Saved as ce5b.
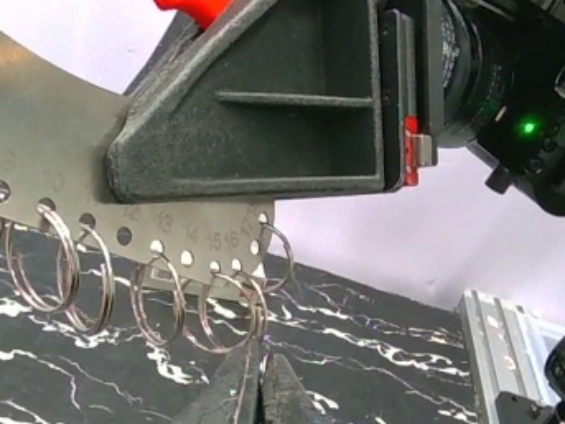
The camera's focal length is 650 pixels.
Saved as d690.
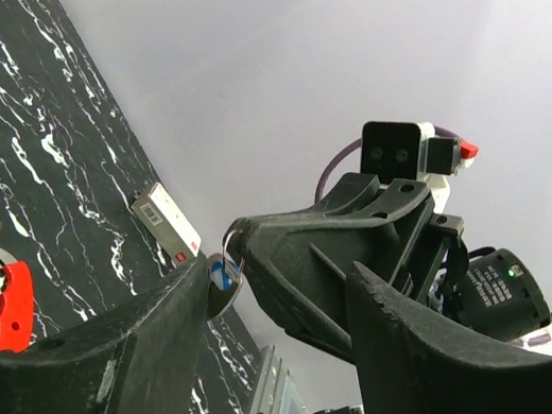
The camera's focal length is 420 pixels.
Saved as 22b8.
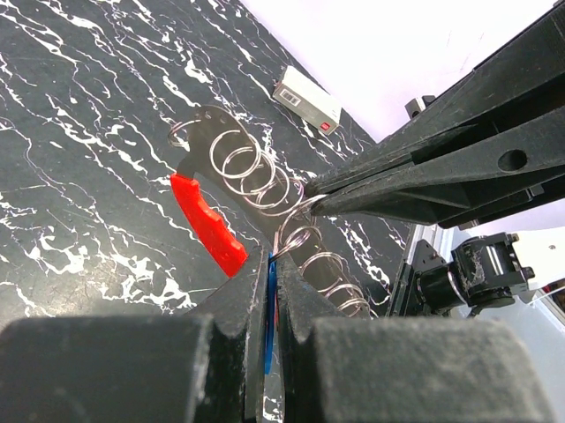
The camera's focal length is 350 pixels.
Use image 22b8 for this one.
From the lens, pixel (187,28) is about 50.6 cm away.
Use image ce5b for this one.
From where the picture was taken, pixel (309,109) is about 17.7 cm away.
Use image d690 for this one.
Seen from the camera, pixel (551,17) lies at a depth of 64.3 cm.
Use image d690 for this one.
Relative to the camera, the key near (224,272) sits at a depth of 14.8 cm.
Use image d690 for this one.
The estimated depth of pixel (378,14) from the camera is 67.7 cm.
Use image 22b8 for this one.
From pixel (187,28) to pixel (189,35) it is 1.4 cm.
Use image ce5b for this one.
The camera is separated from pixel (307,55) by 18.1 cm.
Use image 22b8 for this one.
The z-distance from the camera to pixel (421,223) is 18.6 cm.
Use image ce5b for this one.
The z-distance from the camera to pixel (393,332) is 64.9 cm.
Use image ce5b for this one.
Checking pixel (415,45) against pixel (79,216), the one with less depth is pixel (79,216).
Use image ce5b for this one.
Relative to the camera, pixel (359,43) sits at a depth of 18.5 cm.
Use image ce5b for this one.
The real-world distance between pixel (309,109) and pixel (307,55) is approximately 1.6 cm.
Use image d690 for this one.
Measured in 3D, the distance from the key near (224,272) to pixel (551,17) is 73.9 cm.
